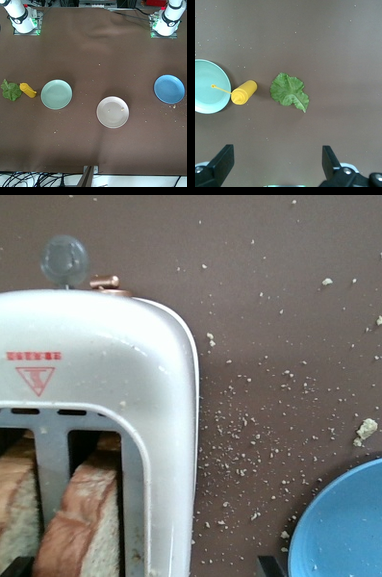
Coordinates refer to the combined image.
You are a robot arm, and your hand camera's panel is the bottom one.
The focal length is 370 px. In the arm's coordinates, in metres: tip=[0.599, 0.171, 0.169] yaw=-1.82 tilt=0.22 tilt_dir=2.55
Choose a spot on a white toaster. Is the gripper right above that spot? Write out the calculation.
White toaster: at (66, 372)
Going straight down, the gripper lands at: (151, 543)
Error right in the image ≈ -0.034 m
Error up in the image ≈ 0.082 m
Image right, in the arm's axes = (cos(yaw), sin(yaw)) = (cos(-1.82), sin(-1.82)) = (-0.247, -0.969)
Image up, in the arm's axes = (-sin(yaw), cos(yaw)) = (0.969, -0.247)
Move = error right × image right + error up × image up = -0.034 × (-0.247, -0.969) + 0.082 × (0.969, -0.247) = (0.088, 0.013) m
Goal = tip + move = (0.599, 0.171) + (0.088, 0.013) = (0.687, 0.184) m
Length of the move = √(0.088² + 0.013²) = 0.089 m
Lined up (within 0.02 m)? 0.089 ≥ 0.02, so no
